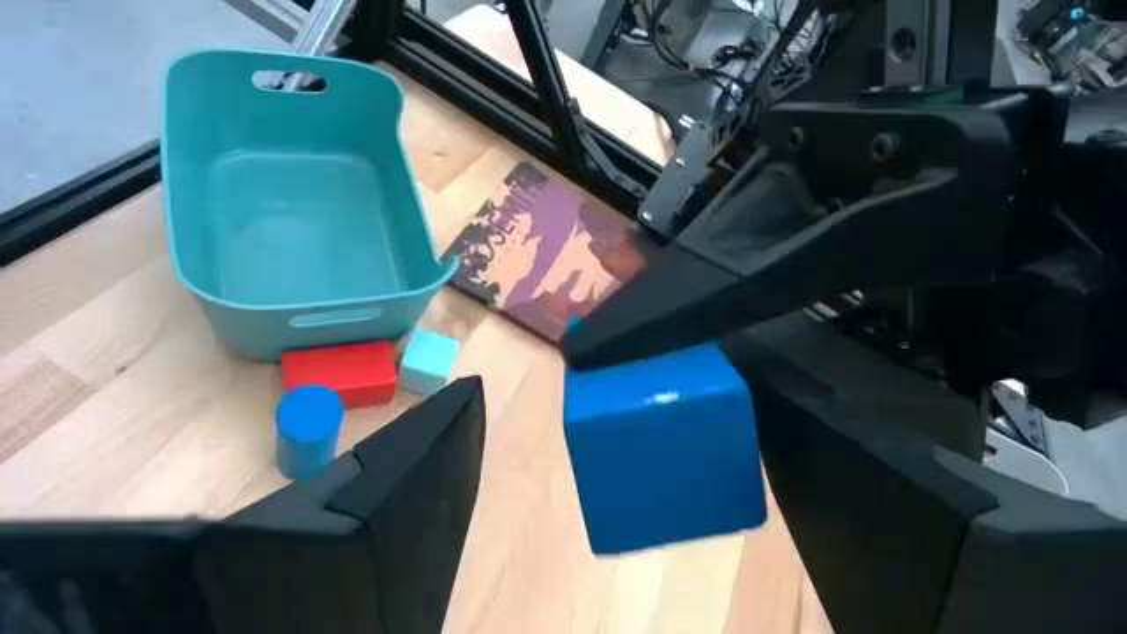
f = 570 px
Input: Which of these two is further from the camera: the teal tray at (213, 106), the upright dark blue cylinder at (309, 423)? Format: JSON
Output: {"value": "teal tray"}
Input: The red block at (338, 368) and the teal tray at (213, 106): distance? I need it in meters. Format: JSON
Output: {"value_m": 0.204}
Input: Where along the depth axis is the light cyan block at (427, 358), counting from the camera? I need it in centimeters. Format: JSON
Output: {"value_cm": 34.5}
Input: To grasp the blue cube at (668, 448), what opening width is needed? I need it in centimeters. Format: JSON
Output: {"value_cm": 3.0}
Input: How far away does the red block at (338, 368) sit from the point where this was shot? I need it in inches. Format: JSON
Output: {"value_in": 12.7}
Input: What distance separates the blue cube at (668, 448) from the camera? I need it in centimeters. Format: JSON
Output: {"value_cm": 9.1}
